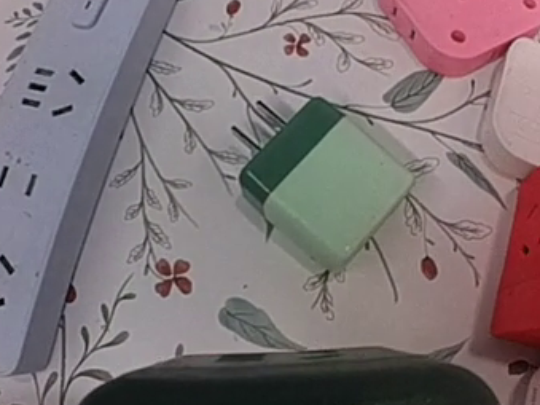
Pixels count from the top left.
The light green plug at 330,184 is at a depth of 17 centimeters.
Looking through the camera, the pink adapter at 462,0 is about 20 centimeters away.
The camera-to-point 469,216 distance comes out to 19 centimeters.
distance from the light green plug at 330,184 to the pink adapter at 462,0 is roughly 10 centimeters
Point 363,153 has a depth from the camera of 17 centimeters.
